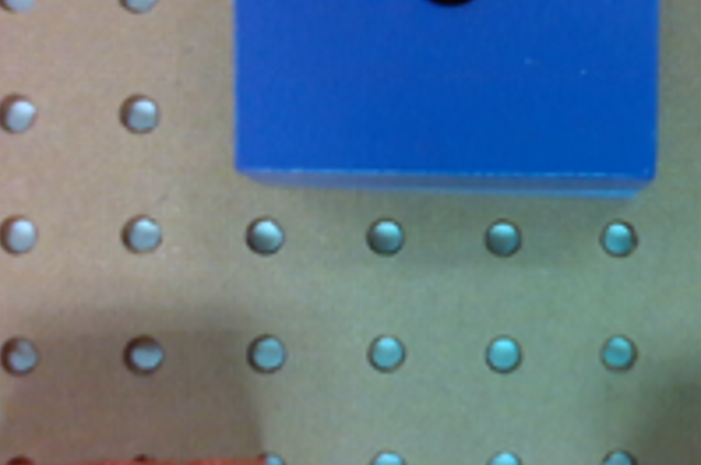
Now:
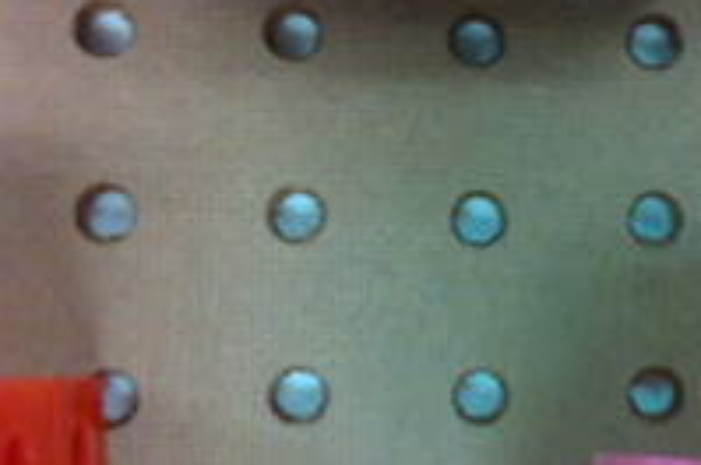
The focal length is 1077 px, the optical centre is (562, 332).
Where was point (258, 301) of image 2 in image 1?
[362, 409]
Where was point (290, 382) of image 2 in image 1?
[381, 460]
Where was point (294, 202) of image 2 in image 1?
[384, 343]
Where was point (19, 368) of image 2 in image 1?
[211, 452]
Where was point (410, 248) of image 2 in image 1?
[459, 374]
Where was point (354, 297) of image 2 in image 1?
[423, 406]
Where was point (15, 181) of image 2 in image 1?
[209, 334]
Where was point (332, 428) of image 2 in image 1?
out of view
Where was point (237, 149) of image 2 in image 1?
[349, 312]
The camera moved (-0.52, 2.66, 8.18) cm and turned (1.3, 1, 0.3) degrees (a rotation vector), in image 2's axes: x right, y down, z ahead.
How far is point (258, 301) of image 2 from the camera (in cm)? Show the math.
In image 1: (362, 409)
Lens distortion: small
With the camera's turn undone = (362, 409) rotated by (-1.3, -1, -0.3) degrees = (343, 435)
Shift in y = 435 - 301 = 134 px
Pixels from centre = 435 - 332 = 103 px
Depth = (focal length * move down - pixels from centre * move ahead) / shift = (1077 * 2.66 - 103 * 8.18) / 134 = (2864.82 - 842.54) / 134 = 2022.28 / 134 = 15.1 cm
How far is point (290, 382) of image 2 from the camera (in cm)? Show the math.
In image 1: (381, 460)
Lens distortion: small
With the camera's turn undone = (381, 460) rotated by (-1.3, -1, -0.3) degrees = (362, 486)
Shift in y = 486 - 382 = 104 px
Pixels from centre = 486 - 332 = 154 px
Depth = (focal length * move down - pixels from centre * move ahead) / shift = (1077 * 2.66 - 154 * 8.18) / 104 = (2864.82 - 1259.72) / 104 = 1605.1 / 104 = 15.4 cm
